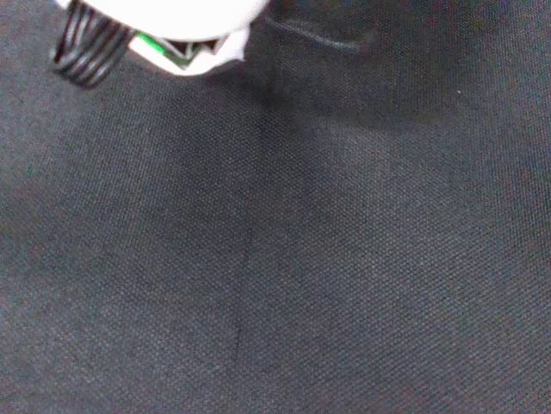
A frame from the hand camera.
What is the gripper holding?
Nothing that can be seen

Could you tell me how far apart the bench cloth at (343, 259) and point (89, 205) really are?
56 mm

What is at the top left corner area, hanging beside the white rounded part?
A bundle of black wires

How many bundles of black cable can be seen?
One

